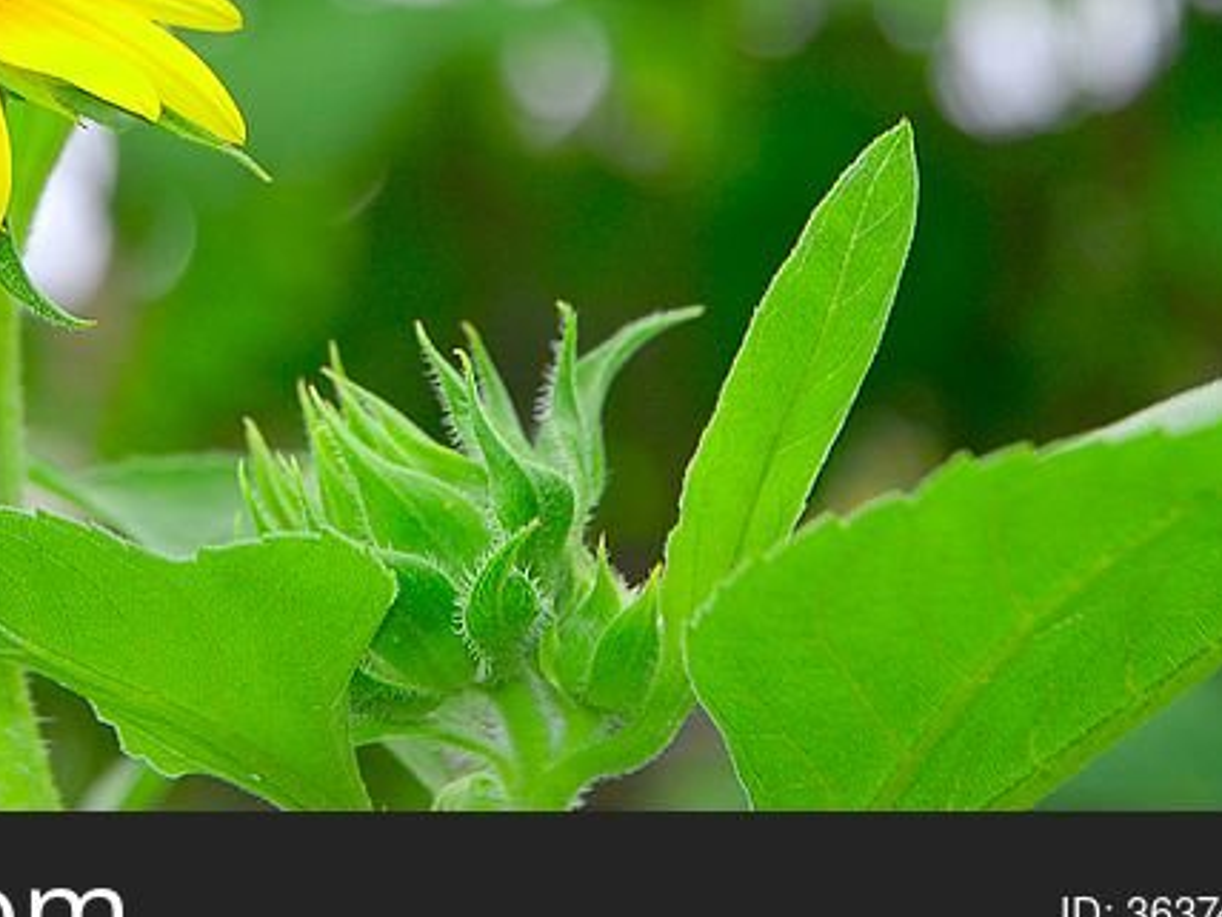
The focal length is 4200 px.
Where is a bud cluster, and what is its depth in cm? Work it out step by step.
Pixel: (475, 529)
Opposite edges: (332, 364), (635, 707)
Apparent span = sqrt((635 - 332)**2 + (707 - 364)**2) = 458 px
Physical span ~ 4.9 cm
Depth = focal length * physical span / apparent span = 4200 * 4.9 / 458 = 44.9 cm
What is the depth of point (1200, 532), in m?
0.414
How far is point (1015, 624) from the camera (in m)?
0.424
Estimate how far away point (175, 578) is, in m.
0.422
